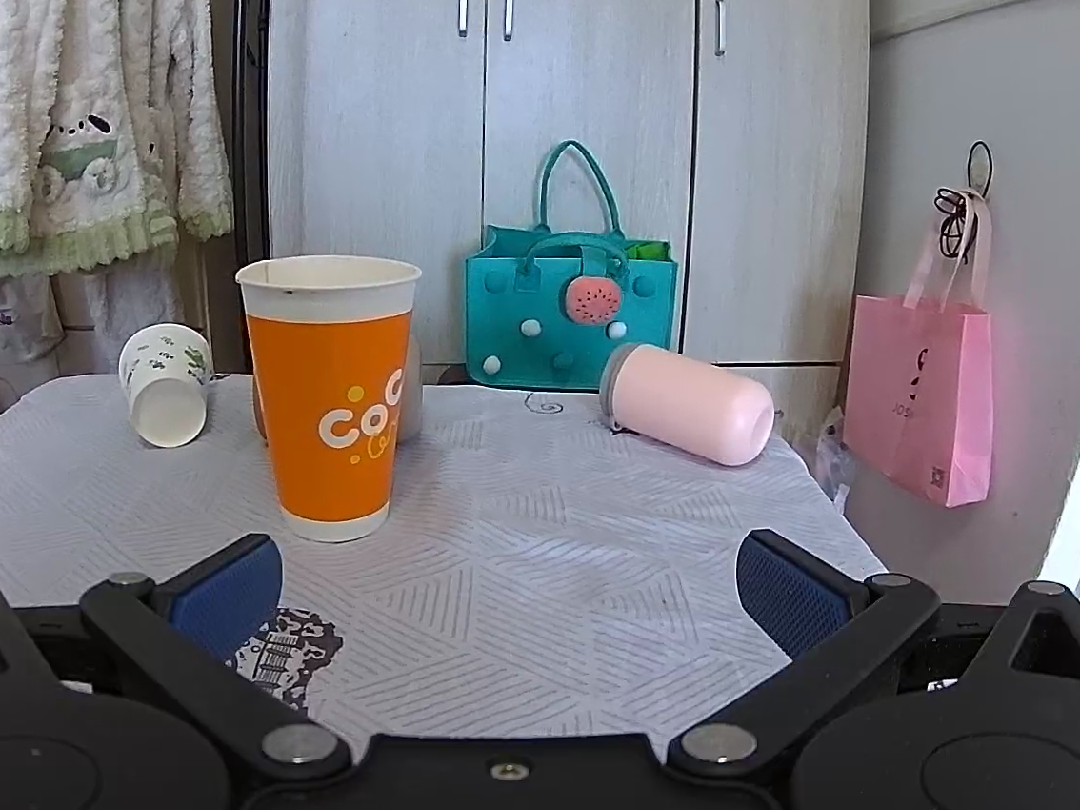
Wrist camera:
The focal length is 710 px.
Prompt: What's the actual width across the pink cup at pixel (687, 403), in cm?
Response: 5.9 cm

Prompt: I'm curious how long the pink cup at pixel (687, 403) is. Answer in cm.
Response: 12.2 cm

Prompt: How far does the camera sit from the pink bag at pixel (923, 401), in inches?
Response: 34.3 in

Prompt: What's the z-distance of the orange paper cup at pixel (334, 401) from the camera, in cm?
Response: 31.8 cm

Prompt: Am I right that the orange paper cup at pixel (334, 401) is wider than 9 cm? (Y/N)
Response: N

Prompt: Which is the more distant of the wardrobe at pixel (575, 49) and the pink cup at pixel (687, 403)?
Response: the wardrobe

